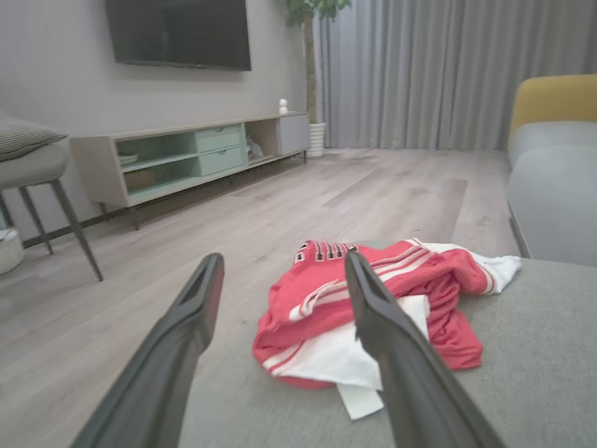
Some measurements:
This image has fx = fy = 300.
The range from the camera to the surface at (439,135) is 3.46 m.
For the surface at (520,219) versus the surface at (305,134), closer to the camera is the surface at (520,219).
The surface at (584,251) lies at a distance from the surface at (439,135) of about 3.19 m.
Going straight from the surface at (67,224) to the surface at (500,175) covers 2.89 m.
The range from the camera to the surface at (109,298) is 1.02 m.
A straight line from the surface at (109,298) to the surface at (305,134) would be 2.39 m long.
The camera's distance to the surface at (584,251) comes out to 0.61 m.
Of the pair the surface at (500,175) and the surface at (67,224), the one farther out is the surface at (500,175).
